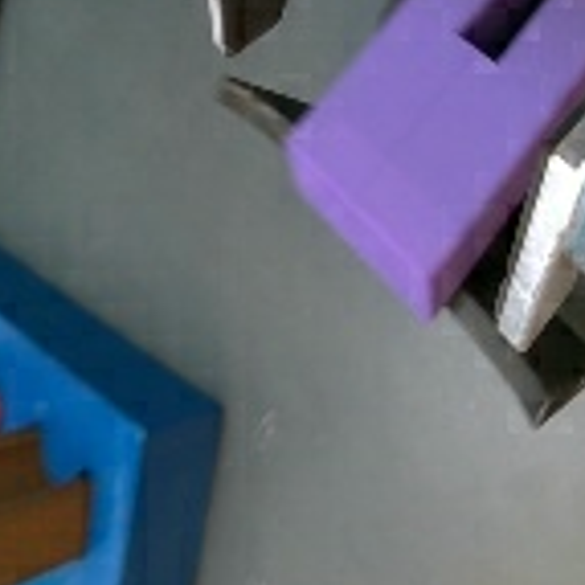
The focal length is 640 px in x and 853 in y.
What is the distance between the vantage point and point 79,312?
357 millimetres

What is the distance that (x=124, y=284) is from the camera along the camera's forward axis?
343 millimetres

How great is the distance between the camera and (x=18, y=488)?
0.951 ft

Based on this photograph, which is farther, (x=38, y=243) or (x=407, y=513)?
(x=38, y=243)

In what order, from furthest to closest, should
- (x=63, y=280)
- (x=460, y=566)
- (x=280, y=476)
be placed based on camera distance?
(x=63, y=280) → (x=280, y=476) → (x=460, y=566)

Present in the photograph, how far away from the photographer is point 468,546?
0.234m

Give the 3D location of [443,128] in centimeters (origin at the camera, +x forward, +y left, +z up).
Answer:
(16.8, -4.0, 3.3)

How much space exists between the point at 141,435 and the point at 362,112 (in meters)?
0.144

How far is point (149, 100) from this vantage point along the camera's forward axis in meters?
0.328

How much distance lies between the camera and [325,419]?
27.1 centimetres

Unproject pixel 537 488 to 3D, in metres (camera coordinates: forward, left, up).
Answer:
(0.219, -0.086, -0.051)

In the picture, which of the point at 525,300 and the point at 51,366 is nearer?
the point at 525,300

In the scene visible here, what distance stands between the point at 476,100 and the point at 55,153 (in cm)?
27.8

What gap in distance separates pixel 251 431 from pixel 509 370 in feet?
0.520

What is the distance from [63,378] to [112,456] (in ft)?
0.131

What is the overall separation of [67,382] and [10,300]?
74mm

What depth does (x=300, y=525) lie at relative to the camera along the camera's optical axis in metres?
0.279

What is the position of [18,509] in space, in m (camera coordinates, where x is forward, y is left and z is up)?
(0.258, 0.107, -0.064)

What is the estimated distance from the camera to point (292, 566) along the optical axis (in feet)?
0.928

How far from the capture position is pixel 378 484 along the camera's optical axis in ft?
0.841

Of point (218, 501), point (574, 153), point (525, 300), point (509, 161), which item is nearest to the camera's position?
point (574, 153)

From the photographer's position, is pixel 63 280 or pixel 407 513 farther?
pixel 63 280

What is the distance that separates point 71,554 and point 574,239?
0.242m
